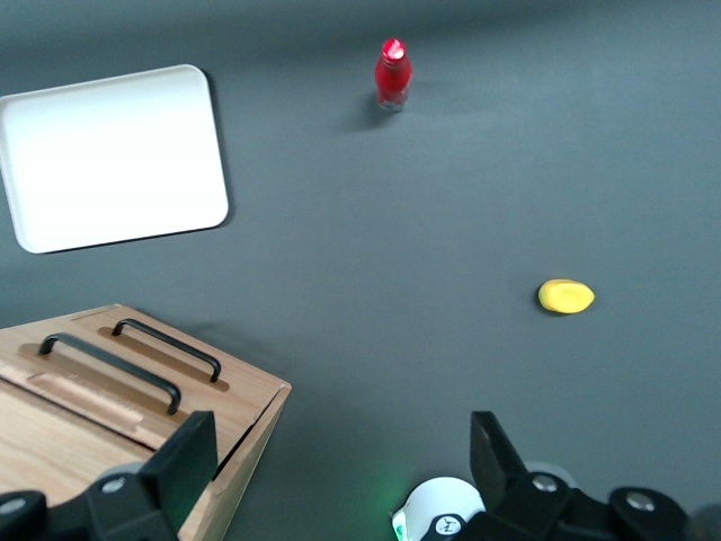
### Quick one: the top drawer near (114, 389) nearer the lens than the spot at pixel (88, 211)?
Yes

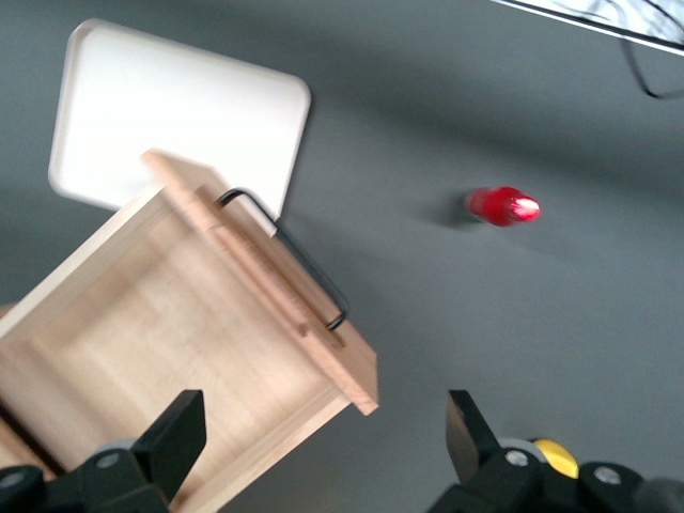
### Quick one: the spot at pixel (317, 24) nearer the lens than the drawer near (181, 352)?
No

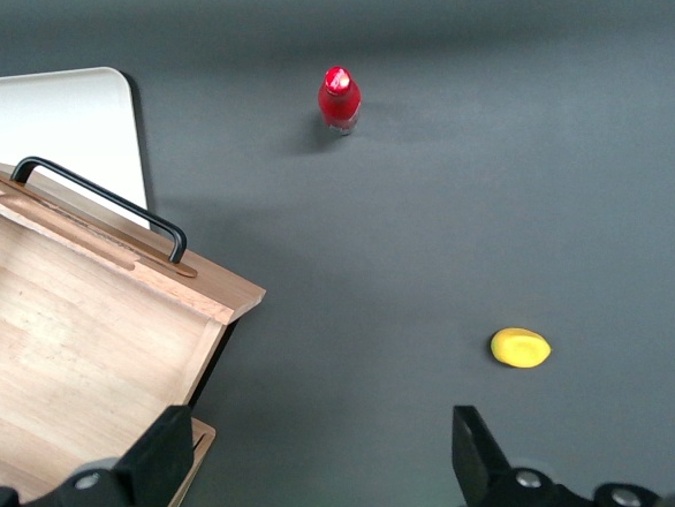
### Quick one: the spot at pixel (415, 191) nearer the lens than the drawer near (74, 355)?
No

